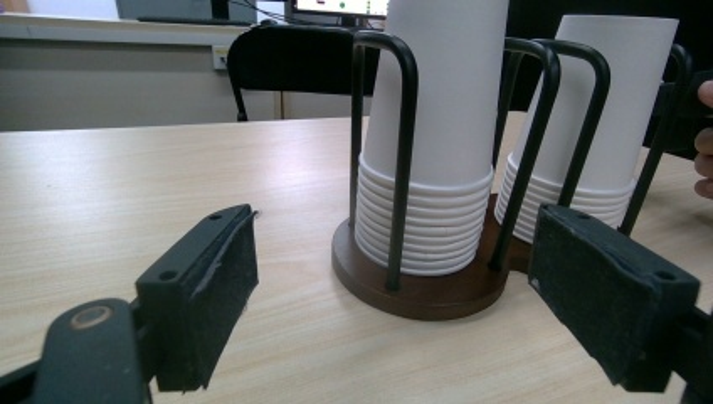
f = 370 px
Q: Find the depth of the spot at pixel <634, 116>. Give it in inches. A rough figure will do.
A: Close to 8in.
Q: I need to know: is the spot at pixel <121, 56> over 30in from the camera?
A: Yes
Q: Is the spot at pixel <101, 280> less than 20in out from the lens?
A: Yes
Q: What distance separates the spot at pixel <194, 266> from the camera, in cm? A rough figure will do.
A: 7cm.
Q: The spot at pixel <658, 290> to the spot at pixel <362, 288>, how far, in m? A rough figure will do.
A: Approximately 0.14m.
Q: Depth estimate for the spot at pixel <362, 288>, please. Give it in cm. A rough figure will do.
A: About 19cm.
